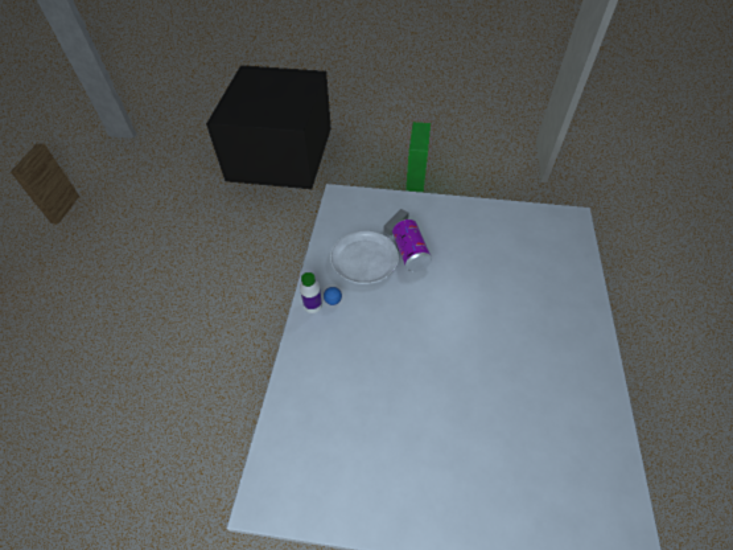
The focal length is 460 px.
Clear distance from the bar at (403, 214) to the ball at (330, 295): 228 mm
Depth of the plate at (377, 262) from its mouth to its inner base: 16 mm
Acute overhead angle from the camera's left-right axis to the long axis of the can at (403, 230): 76 deg
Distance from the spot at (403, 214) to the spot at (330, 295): 325 mm
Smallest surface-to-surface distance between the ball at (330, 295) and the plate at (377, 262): 36 mm
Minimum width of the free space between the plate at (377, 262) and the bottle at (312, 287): 73 mm
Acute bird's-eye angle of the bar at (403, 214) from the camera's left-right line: 53 deg
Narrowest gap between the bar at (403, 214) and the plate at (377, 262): 25 mm
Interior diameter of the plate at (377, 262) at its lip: 164 mm
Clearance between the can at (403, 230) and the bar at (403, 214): 11 mm
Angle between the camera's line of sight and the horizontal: 52 deg
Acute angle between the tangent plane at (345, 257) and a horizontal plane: 2 deg
